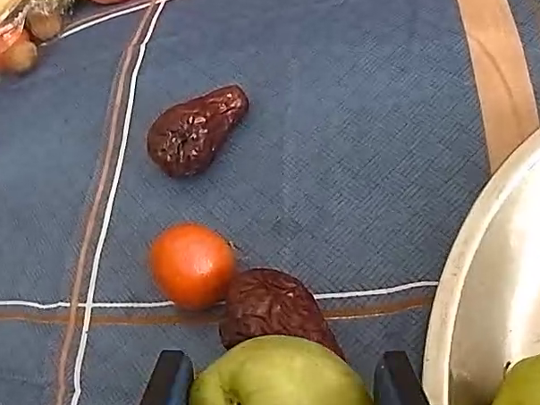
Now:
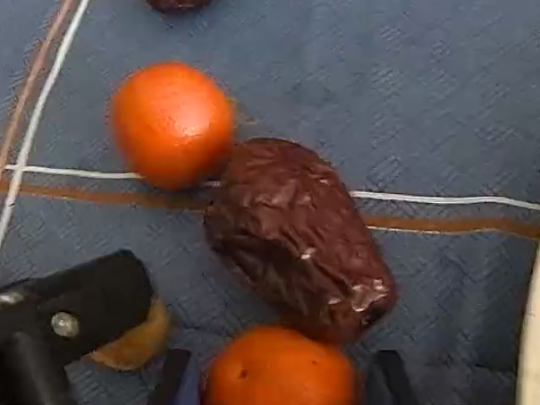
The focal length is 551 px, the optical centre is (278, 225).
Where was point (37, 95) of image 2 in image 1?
[93, 248]
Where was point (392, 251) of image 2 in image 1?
[352, 332]
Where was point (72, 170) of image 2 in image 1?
[128, 303]
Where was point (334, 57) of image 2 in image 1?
[301, 197]
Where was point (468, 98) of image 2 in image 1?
[397, 211]
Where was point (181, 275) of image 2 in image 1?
hidden
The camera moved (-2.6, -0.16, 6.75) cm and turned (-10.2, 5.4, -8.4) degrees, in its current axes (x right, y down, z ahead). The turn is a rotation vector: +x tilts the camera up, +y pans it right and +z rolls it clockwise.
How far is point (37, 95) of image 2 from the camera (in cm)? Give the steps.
In image 1: (93, 248)
Lens distortion: too large to triangulate
Depth by eye ≈ 19.3 cm
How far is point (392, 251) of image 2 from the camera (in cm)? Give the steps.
In image 1: (352, 332)
Lens distortion: small
With the camera's turn undone = (352, 332) rotated by (10.2, -5.4, 8.4) degrees = (290, 238)
Parallax in x = 290 - 392 = -102 px
Pixels from centre = 290 - 278 = 12 px
Depth = (focal length × move right - pixels from centre × move ahead) / parallax = (551 × (-2.6) - 12 × 6.75) / (-102) = (-1432.6 - 81) / (-102) = -1513.6 / (-102) = 14.8 cm
